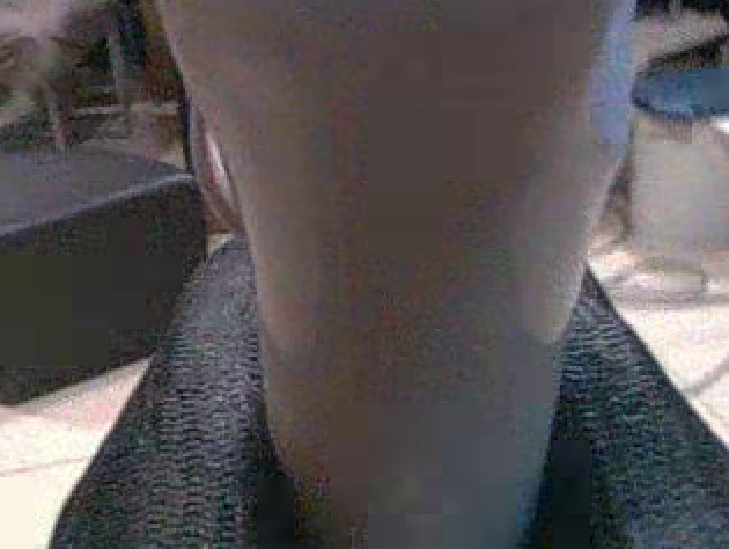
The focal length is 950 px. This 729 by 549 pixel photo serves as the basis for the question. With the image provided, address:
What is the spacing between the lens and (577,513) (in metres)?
0.063

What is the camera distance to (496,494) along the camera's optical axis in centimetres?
6.1

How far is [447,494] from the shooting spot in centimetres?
5.9

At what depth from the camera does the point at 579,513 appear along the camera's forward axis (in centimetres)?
6.3

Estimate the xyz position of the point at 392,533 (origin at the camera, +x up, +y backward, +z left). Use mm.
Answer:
(-16, -61, -2)

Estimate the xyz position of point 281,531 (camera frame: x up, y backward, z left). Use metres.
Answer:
(-0.016, -0.059, 0.005)

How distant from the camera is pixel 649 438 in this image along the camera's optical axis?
0.209 ft

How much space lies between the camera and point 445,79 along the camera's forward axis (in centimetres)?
5.5

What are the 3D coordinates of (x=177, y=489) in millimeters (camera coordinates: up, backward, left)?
(-13, -58, 12)

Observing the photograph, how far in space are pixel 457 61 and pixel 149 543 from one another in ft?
0.110

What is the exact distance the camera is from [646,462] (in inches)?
2.45

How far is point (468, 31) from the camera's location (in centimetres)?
5.3

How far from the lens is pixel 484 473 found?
0.059 meters
